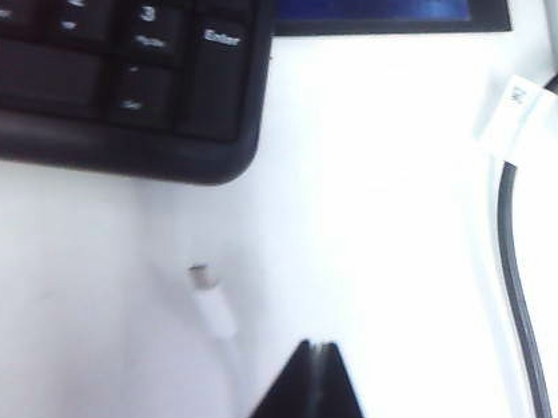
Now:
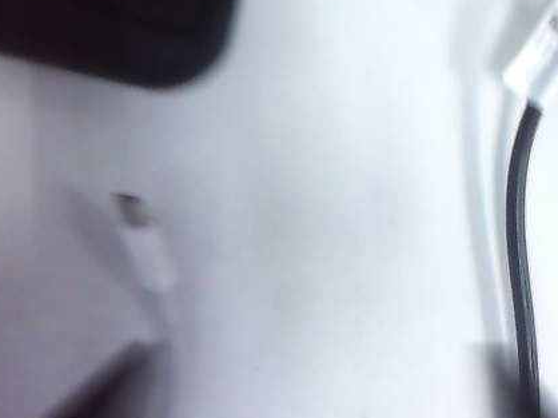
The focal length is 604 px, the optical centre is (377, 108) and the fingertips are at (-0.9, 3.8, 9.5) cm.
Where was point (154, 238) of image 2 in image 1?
[219, 296]
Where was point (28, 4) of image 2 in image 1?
[121, 136]
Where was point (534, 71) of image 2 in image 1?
[505, 137]
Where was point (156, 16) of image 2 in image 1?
[208, 132]
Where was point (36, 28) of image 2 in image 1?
[128, 151]
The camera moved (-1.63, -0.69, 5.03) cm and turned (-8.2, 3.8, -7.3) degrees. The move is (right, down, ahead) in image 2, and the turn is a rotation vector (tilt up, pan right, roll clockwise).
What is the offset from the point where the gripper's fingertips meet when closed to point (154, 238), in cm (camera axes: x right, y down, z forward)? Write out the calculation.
Match in image 1: (219, 296)
Lens distortion: small
With the camera's turn undone = (219, 296) rotated by (8.2, -3.8, 7.3) degrees = (164, 184)
Disparity in y = 184 - 238 = -54 px
Pixels from centre = 184 - 108 = 76 px
Depth = (focal length * move down - pixels from centre * move ahead) / disparity = (604 * (-0.69) - 76 * 5.03) / (-54) = (-416.76 - 382.28) / (-54) = -799.04 / (-54) = 14.8 cm
Right of the camera = (x - centre x) * depth / focal length = (154 - 377) * 14.8 / 604 = -5.5 cm
Down from the camera = (y - centre y) * depth / focal length = (238 - 108) * 14.8 / 604 = 3.2 cm
From the fingertips = (right, down, depth) - fingertips = (-5.5, 3.2, 14.8) - (-0.9, 3.8, 9.5) = (-4.6, -0.6, 5.3) cm
Between the fingers? no
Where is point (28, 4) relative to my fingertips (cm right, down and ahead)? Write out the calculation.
Match in image 1: (121, 136)
Lens distortion: small
With the camera's turn undone = (121, 136) rotated by (8.2, -3.8, 7.3) degrees = (74, 12)
Disparity in x = 74 - 28 = 46 px
Pixels from centre = 74 - 377 = -303 px
Depth = (focal length * move right - pixels from centre * move ahead) / disparity = (604 * (-1.63) - (-303) * 5.03) / 46 = (-984.52 - (-1524.09)) / 46 = 539.57 / 46 = 11.7 cm
Right of the camera = (x - centre x) * depth / focal length = (28 - 377) * 11.7 / 604 = -6.8 cm
Down from the camera = (y - centre y) * depth / focal length = (4 - 108) * 11.7 / 604 = -2.0 cm
From the fingertips = (right, down, depth) - fingertips = (-6.8, -2.0, 11.7) - (-0.9, 3.8, 9.5) = (-5.9, -5.8, 2.2) cm
Between the fingers? no
